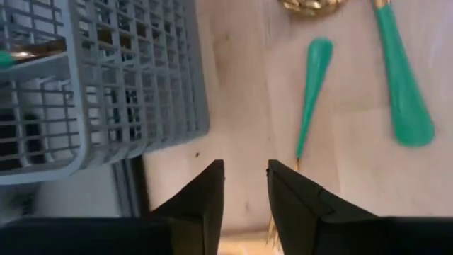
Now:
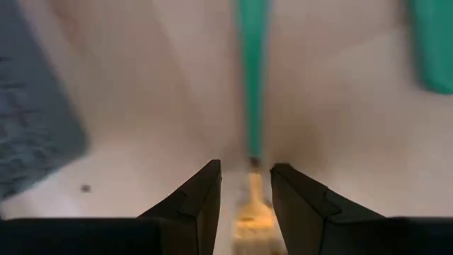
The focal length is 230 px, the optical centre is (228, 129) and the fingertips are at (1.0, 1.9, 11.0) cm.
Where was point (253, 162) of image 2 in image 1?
[296, 161]
